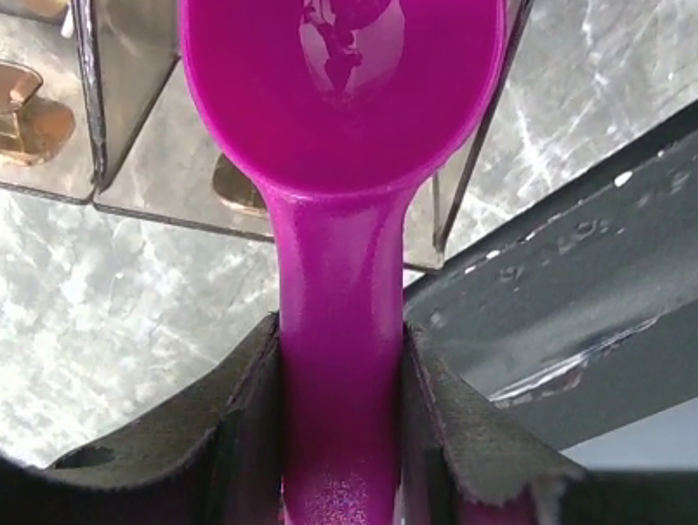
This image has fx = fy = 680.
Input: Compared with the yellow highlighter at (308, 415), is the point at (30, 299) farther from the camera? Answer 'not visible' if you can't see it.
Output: not visible
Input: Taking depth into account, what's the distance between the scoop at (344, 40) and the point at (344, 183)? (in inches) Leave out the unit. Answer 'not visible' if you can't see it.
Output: 1.0
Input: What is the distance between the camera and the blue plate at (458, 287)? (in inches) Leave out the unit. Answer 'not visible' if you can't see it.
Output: not visible
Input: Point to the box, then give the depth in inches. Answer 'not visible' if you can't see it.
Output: (79, 23), 5.0 inches
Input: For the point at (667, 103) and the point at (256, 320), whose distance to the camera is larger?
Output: point at (256, 320)
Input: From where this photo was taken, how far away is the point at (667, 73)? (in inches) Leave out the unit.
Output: 7.2
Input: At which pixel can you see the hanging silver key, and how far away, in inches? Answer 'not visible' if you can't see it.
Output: not visible
